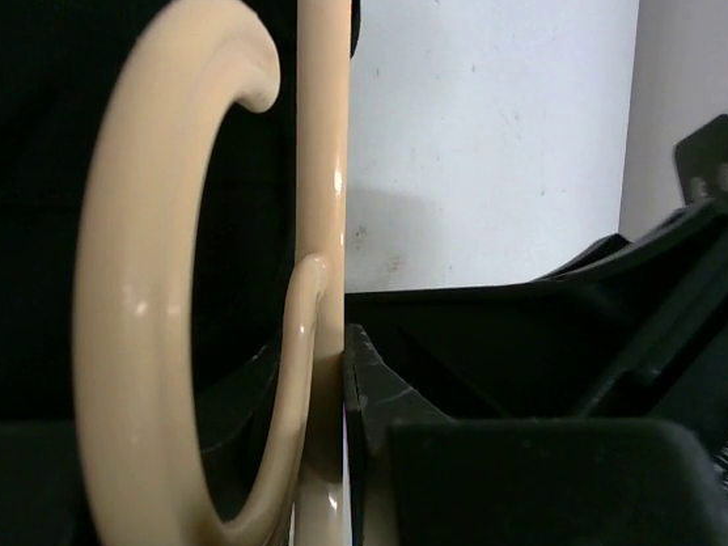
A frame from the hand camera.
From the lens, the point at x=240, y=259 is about 198mm away.
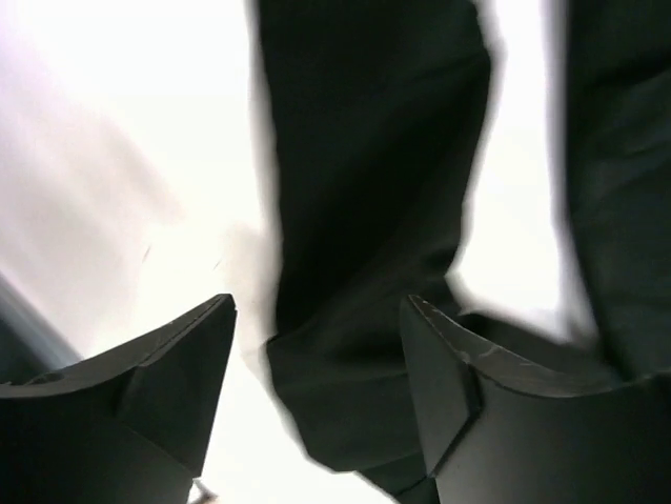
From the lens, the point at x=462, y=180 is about 264mm away.
